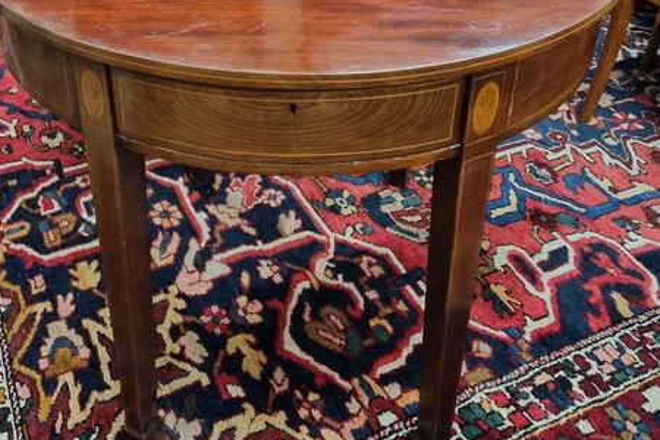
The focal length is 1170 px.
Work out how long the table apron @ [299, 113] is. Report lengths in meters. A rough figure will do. 0.7 m
